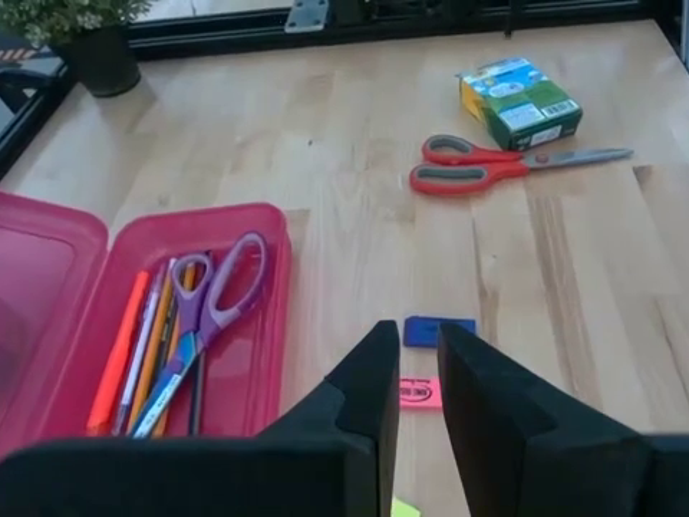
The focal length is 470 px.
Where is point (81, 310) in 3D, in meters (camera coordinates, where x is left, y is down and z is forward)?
(0.190, 0.038, 0.348)

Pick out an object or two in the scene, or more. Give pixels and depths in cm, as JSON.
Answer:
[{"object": "green-white packet", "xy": [520, 99], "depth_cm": 42.0}, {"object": "blue eraser", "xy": [421, 332], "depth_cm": 31.7}]

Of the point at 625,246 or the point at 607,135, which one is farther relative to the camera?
the point at 607,135

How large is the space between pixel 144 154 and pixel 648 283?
1.589ft

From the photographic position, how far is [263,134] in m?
0.494

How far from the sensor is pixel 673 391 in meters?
0.269

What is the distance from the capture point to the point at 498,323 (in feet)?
1.042

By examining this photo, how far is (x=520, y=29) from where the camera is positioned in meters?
0.545

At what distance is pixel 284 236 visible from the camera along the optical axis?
1.176ft

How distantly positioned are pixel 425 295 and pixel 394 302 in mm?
24

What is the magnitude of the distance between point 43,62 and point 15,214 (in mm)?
342

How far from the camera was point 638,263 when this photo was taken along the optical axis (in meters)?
0.327

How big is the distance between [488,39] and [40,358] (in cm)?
54.6

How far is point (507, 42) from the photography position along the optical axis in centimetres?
53.2

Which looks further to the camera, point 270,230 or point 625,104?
point 625,104

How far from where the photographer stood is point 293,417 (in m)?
0.064

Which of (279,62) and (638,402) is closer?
(638,402)

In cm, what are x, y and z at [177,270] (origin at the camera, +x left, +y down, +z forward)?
(13.0, 1.0, 37.4)
